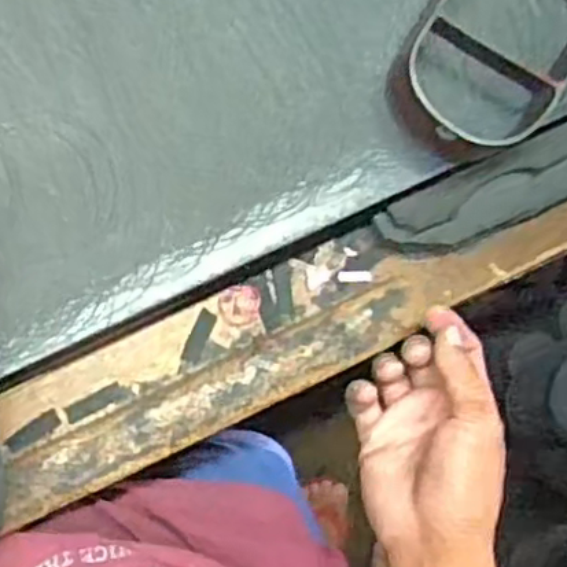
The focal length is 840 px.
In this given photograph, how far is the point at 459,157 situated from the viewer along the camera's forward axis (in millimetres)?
525

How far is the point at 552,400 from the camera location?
1185mm

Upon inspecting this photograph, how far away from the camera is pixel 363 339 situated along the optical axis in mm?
530

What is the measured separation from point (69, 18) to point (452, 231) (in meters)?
0.268

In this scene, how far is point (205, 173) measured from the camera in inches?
19.39

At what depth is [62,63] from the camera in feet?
1.574

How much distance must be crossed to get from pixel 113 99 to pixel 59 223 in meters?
0.079

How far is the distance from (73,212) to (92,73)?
3.21 inches

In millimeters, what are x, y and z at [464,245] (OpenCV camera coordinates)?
(112, -23, 567)

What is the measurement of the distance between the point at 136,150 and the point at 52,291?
96mm

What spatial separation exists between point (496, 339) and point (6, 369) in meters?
0.967

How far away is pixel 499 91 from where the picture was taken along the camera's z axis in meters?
0.533

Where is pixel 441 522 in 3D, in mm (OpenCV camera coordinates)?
(82, 128, 465)

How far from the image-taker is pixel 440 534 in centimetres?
46.4

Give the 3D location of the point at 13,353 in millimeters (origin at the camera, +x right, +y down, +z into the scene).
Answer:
(-151, 39, 454)

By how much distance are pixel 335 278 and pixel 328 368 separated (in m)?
0.070

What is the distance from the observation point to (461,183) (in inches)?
21.54

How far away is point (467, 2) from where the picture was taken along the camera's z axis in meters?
0.537
